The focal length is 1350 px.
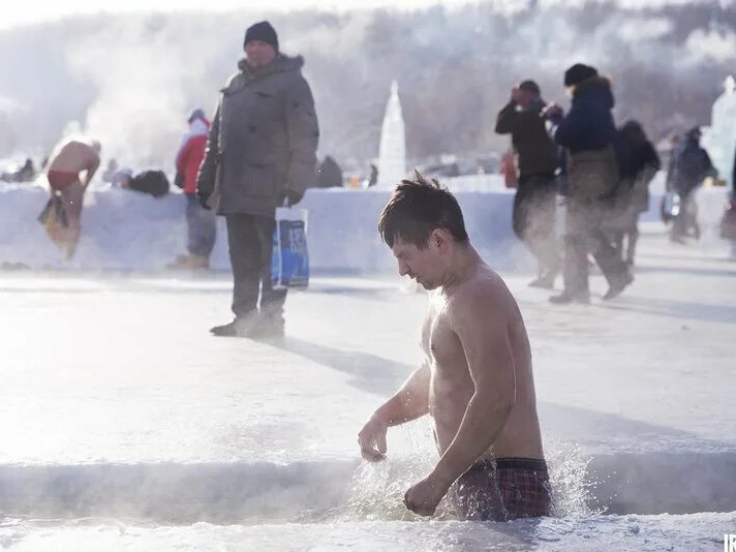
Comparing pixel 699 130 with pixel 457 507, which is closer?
pixel 457 507

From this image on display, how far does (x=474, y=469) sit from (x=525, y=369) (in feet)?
0.89

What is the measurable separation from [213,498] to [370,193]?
10.6m

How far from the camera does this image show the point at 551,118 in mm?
11271

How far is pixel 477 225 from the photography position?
1426cm

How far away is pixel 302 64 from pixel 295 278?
292 centimetres

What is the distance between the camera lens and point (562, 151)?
36.1ft

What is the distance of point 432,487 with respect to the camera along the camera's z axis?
9.90ft

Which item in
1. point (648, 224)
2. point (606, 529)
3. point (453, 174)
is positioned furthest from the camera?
point (453, 174)

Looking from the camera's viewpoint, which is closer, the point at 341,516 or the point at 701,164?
the point at 341,516

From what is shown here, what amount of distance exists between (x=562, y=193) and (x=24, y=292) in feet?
14.1

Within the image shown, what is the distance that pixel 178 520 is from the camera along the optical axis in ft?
12.1

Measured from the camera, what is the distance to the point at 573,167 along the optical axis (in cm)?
976

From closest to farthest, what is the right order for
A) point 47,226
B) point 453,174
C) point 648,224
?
1. point 47,226
2. point 648,224
3. point 453,174

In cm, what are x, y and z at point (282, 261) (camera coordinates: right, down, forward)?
(-63, -11, 996)

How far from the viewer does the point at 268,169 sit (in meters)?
7.57

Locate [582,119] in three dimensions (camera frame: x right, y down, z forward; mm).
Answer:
(1529, -1116, 9615)

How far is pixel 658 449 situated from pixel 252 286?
3.92 meters

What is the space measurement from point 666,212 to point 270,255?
16458mm

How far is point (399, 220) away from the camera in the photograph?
3171mm

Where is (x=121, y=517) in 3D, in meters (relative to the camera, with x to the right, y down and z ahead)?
(-0.68, 0.66, 3.69)

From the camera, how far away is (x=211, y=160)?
780cm

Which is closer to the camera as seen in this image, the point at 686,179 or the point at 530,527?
the point at 530,527
